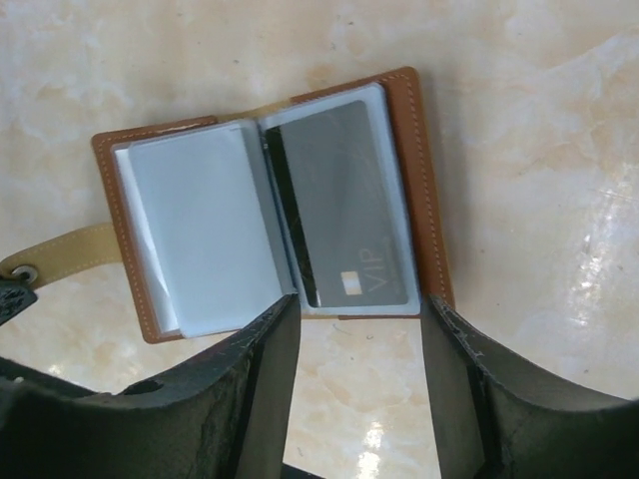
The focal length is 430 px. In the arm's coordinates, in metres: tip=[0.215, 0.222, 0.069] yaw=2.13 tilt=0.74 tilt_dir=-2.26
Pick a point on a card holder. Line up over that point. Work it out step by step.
Card holder: at (398, 82)
Going straight down, the gripper lands at: (385, 276)
Error right in the image ≈ 0.004 m
Error up in the image ≈ 0.079 m
Image right, in the arm's axes = (cos(yaw), sin(yaw)) = (cos(2.13), sin(2.13)) = (-0.531, 0.848)
Image up, in the arm's axes = (-sin(yaw), cos(yaw)) = (-0.848, -0.531)
Move = error right × image right + error up × image up = 0.004 × (-0.531, 0.848) + 0.079 × (-0.848, -0.531) = (-0.069, -0.039) m
Target = tip + move = (0.215, 0.222) + (-0.069, -0.039) = (0.146, 0.183) m
Length of the move = √((-0.069)² + (-0.039)²) = 0.079 m
Lined up before the move (within 0.02 m)? 0.079 ≥ 0.02, so no
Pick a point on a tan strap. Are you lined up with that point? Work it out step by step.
Tan strap: at (81, 249)
Going straight down, the gripper lands at: (385, 276)
Error right in the image ≈ -0.163 m
Error up in the image ≈ 0.002 m
Image right, in the arm's axes = (cos(yaw), sin(yaw)) = (cos(2.13), sin(2.13)) = (-0.531, 0.848)
Image up, in the arm's axes = (-sin(yaw), cos(yaw)) = (-0.848, -0.531)
Move = error right × image right + error up × image up = -0.163 × (-0.531, 0.848) + 0.002 × (-0.848, -0.531) = (0.085, -0.139) m
Target = tip + move = (0.215, 0.222) + (0.085, -0.139) = (0.300, 0.083) m
Length of the move = √(0.085² + (-0.139)²) = 0.163 m
Lined up (within 0.02 m)? 0.163 ≥ 0.02, so no
